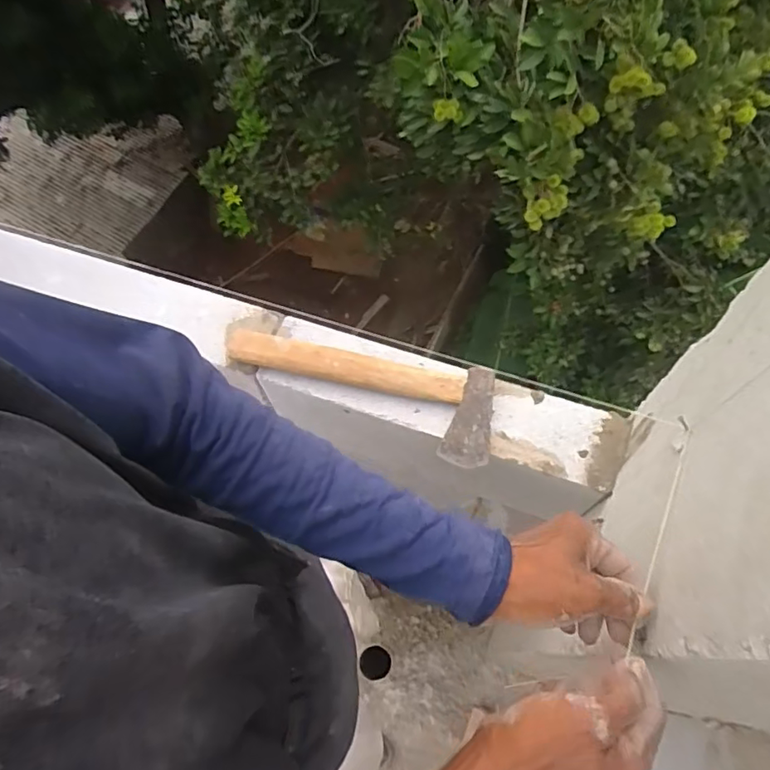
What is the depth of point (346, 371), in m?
0.68
